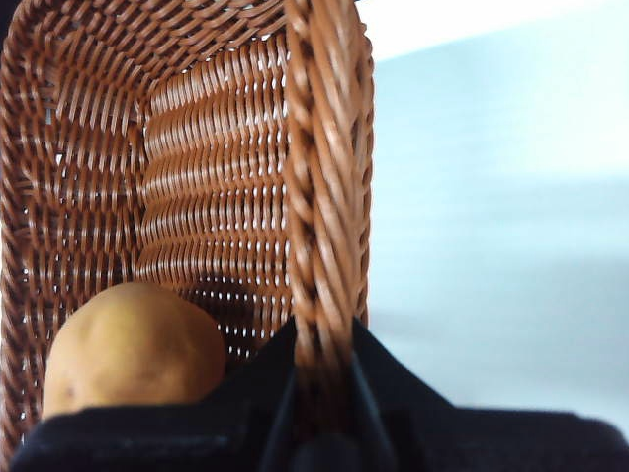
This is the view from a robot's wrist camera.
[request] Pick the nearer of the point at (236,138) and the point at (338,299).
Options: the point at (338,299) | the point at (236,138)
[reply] the point at (338,299)
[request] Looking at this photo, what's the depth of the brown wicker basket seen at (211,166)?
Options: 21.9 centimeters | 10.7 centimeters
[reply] 21.9 centimeters
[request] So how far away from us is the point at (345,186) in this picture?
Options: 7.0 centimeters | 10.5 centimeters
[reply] 10.5 centimeters
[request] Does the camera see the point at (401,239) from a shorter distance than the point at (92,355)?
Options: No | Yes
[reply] No
